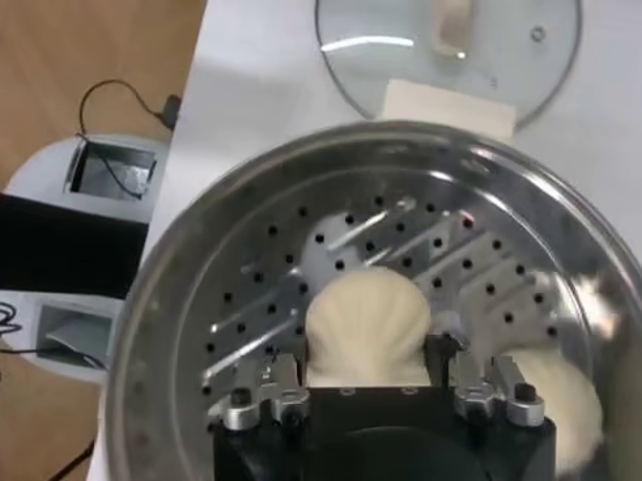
Which one's further back, the spot at pixel [407, 256] or the spot at pixel [111, 76]?
spot at pixel [111, 76]
Straight-line distance, the spot at pixel [94, 303] to the spot at pixel [575, 323] in millimeters?
973
How far away from the viewer does the spot at pixel [17, 143] sit in millimeters?
1317
Compute the depth of the spot at pixel [94, 303] in camera coordinates. Report lengths in millimeters.
975
What is the depth value of the spot at pixel [32, 139] in millimeters?
1313
How far is the spot at pixel [575, 323] from me, looking through this camera in millimeters?
269
